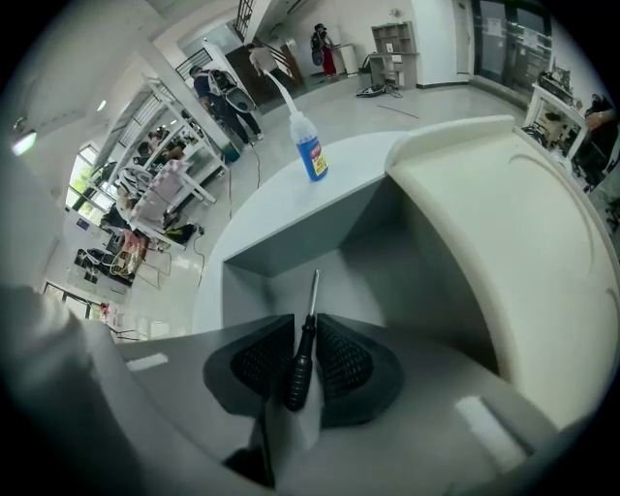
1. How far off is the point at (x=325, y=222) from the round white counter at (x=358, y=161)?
Around 142 mm.
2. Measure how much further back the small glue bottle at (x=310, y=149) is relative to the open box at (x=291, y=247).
Something like 40 mm.
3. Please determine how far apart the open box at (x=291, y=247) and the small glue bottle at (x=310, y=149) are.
Looks like 127 mm.
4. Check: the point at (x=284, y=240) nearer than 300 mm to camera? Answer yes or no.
yes
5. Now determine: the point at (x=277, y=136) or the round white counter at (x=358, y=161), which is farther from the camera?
the point at (x=277, y=136)
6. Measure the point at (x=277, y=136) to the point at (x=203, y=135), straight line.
The distance is about 1425 mm.
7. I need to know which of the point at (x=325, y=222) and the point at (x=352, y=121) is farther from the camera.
The point at (x=352, y=121) is further away.
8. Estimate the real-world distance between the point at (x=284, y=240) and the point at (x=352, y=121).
It comes to 2140 mm.
